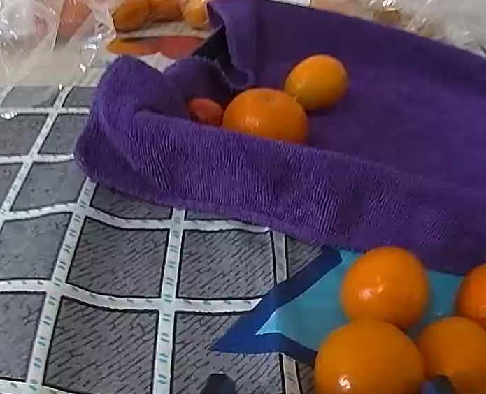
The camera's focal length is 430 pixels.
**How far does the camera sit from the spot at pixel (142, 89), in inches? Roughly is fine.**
7

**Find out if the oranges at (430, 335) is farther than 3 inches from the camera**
yes

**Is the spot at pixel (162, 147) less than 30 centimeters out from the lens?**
yes

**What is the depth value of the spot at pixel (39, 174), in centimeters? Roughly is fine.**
19

